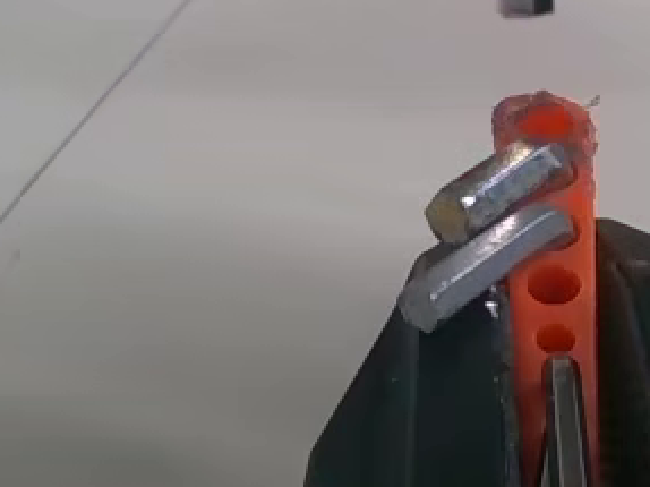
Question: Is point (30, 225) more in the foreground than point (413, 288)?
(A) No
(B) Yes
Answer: (A) No

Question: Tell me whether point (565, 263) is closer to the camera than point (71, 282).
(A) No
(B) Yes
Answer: (B) Yes

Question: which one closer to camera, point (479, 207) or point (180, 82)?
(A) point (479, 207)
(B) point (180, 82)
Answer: (A) point (479, 207)

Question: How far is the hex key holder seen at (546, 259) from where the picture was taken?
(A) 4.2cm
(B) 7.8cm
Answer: (B) 7.8cm

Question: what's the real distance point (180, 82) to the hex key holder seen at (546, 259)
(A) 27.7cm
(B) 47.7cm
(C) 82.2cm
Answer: (A) 27.7cm

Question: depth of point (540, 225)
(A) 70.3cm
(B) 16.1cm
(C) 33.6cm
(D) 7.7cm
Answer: (D) 7.7cm

